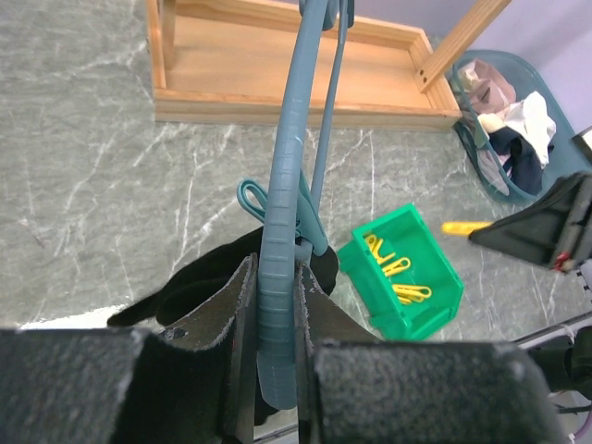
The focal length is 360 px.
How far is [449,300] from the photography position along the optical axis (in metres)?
0.528

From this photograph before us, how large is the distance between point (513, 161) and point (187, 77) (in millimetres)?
648

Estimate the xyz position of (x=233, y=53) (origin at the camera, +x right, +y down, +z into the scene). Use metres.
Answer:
(-0.107, -0.299, 0.629)

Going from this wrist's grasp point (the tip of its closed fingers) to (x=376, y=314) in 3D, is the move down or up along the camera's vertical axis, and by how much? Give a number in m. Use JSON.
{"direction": "down", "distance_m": 0.111}

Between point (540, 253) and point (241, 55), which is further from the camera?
point (241, 55)

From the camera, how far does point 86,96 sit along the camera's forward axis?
1.665 feet

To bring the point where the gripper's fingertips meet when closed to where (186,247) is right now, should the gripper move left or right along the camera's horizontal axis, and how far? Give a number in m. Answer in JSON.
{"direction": "left", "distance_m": 0.136}

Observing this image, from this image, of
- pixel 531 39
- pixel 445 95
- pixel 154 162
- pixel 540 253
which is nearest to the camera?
pixel 540 253

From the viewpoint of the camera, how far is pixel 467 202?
69.6 cm

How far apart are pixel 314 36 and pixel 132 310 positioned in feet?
1.234

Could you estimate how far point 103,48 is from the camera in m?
0.547

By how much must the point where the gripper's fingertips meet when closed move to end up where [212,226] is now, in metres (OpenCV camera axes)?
(-0.108, -0.015, 0.349)

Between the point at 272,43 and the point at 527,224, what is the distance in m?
0.534

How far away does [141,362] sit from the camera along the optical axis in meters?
0.039

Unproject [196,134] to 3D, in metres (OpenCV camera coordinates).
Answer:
(-0.148, -0.135, 0.546)

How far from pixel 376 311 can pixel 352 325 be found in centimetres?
44.7

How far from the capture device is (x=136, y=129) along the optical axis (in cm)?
51.4

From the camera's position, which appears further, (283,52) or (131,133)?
(283,52)

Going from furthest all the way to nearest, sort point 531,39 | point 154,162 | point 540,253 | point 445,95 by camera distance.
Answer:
1. point 531,39
2. point 445,95
3. point 154,162
4. point 540,253

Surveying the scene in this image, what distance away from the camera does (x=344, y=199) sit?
23.45 inches

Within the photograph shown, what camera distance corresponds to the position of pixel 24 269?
0.402m

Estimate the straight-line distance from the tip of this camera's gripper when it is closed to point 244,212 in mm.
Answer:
381

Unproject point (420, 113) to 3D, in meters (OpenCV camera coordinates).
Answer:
(0.234, -0.206, 0.670)

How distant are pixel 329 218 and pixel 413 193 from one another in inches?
7.40

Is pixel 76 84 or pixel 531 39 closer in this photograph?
pixel 76 84

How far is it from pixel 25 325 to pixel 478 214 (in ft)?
2.383

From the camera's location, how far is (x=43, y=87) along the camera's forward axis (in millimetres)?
491
